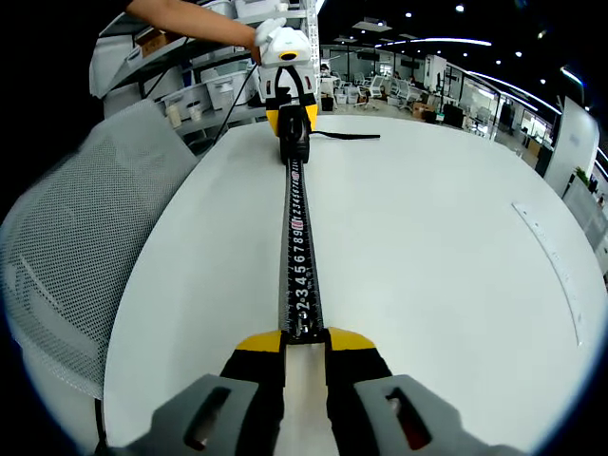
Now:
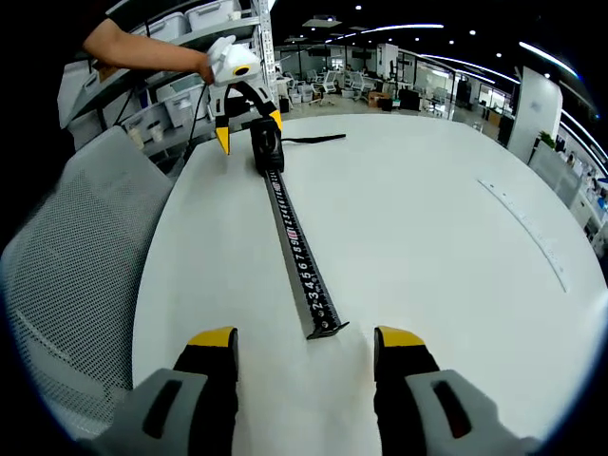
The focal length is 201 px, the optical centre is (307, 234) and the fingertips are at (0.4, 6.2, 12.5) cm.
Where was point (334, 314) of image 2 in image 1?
[319, 316]
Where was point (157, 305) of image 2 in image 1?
[151, 275]
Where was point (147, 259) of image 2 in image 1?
[153, 230]
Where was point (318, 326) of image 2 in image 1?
[296, 328]
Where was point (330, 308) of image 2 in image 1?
[316, 309]
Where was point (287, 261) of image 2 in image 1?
[282, 252]
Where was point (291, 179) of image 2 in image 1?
[315, 172]
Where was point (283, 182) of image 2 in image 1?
[303, 173]
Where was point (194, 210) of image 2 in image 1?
[211, 190]
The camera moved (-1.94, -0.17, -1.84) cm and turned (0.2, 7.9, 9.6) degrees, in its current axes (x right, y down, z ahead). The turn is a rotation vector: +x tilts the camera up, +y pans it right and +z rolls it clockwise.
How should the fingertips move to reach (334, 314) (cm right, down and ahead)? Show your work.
Same point in image 1: (319, 316)
Lens distortion: small
Without the rotation = (319, 316) rotated by (-0.2, -7.9, -9.6) degrees = (305, 316)
Disparity in x = 305 - 334 = -29 px
Pixels from centre = 305 - 307 = -2 px
Depth = (focal length · move right - pixels from centre · move ahead) / disparity = (201 · (-1.94) - (-2) · (-1.84)) / (-29) = (-389.94 - 3.68) / (-29) = -393.62 / (-29) = 13.6 cm
Right of the camera ≈ 1.9 cm
Down from the camera ≈ 5.7 cm
From the fingertips = (right, down, depth) - fingertips = (1.9, 5.7, 13.6) - (0.4, 6.2, 12.5) = (1.5, -0.5, 1.1) cm
Between the fingers? maybe
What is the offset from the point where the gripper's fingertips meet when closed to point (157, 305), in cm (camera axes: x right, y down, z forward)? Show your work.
Same point in image 1: (151, 275)
Lens distortion: significant, but it mostly cancels in the depth
Without the rotation = (151, 275) rotated by (-0.2, -7.9, -9.6) degrees = (112, 312)
Disparity in x = 112 - 157 = -45 px
Pixels from centre = 112 - 307 = -195 px
Depth = (focal length · move right - pixels from centre · move ahead) / disparity = (201 · (-1.94) - (-195) · (-1.84)) / (-45) = (-389.94 - 358.8) / (-45) = -748.74 / (-45) = 16.6 cm
Right of the camera ≈ -16.6 cm
Down from the camera ≈ 7.8 cm
From the fingertips = (right, down, depth) - fingertips = (-16.6, 7.8, 16.6) - (0.4, 6.2, 12.5) = (-17.0, 1.6, 4.1) cm
Between the fingers? no
